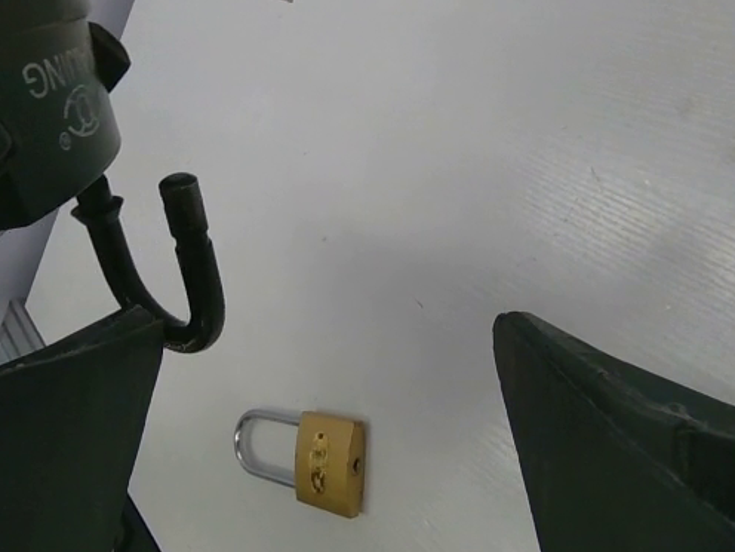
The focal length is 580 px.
- Distance of the table near (534,116) from camera < 20 centimeters?
- nope
- Need the closer of the brass padlock near (329,460) and the black shackle near (165,285) to the camera. Reply in plain English.
- The brass padlock, it seems.
- Report the depth value at the surface at (427,474). Reply in plain English.
- Depth: 33.7 centimeters.
- Does the surface at (586,36) appear deeper in the image than the surface at (74,494)?
- yep
- Range to the surface at (138,523)? Reply in plain English.
- The camera is 50.0 centimeters from the surface at (138,523).
